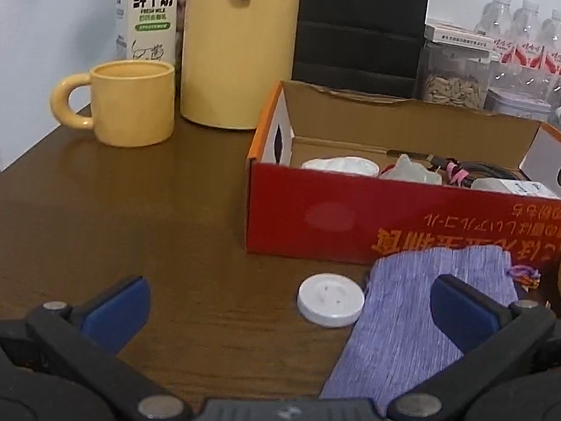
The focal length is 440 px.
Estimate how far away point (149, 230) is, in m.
0.32
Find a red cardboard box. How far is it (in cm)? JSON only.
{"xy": [412, 224], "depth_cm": 28.4}
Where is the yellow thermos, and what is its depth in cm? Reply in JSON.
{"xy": [242, 12], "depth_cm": 46.4}
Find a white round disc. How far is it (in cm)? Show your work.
Pixel: (330, 299)
Opposite edges: (297, 292), (361, 308)
Size in the image = √((361 − 297)² + (308 − 292)²) = 66 px
Actual size ≈ 4.0 cm
Depth = focal length × actual size / size in the image = 440 × 4.0 / 66 = 26.7 cm
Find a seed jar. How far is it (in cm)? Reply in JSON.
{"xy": [456, 71], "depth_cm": 61.9}
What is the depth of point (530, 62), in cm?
68.0
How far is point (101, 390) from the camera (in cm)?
6.2
